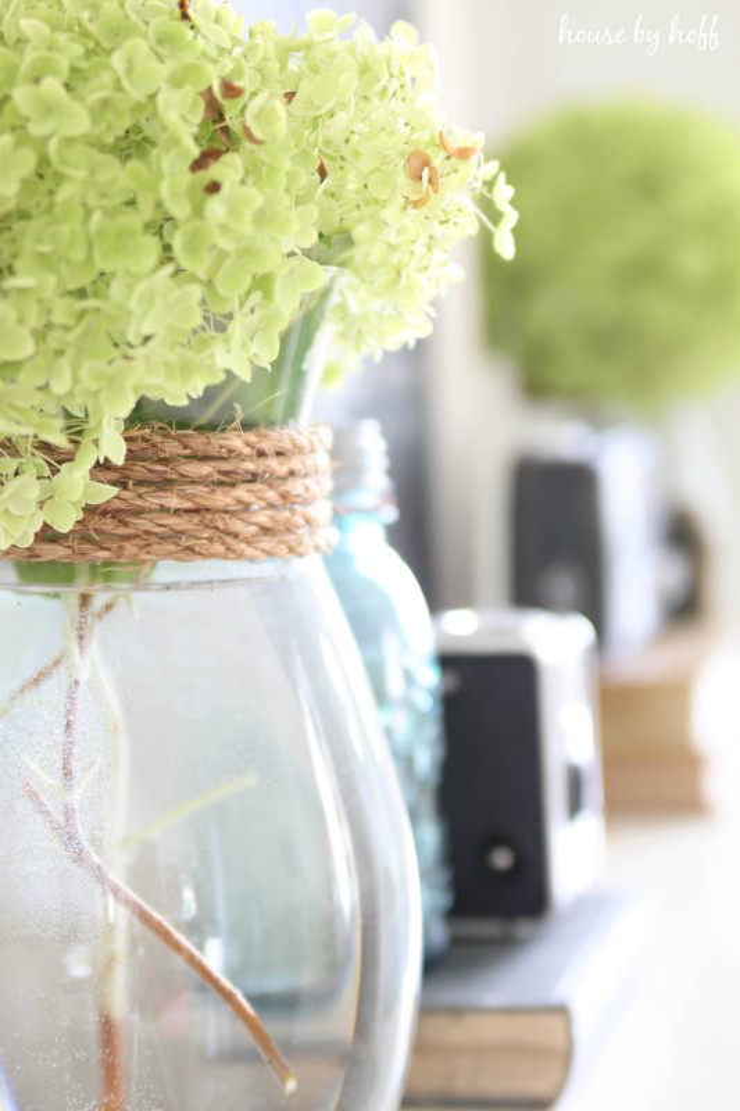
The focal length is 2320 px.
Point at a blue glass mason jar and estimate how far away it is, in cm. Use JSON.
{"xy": [393, 649], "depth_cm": 73.4}
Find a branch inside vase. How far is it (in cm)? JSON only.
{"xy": [127, 893], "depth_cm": 55.7}
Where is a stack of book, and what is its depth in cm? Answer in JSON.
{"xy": [668, 720], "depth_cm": 113.1}
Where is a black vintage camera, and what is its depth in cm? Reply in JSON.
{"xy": [519, 763], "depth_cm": 80.7}
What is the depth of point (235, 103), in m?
0.537
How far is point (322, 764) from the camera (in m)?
0.580
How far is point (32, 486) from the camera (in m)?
0.537
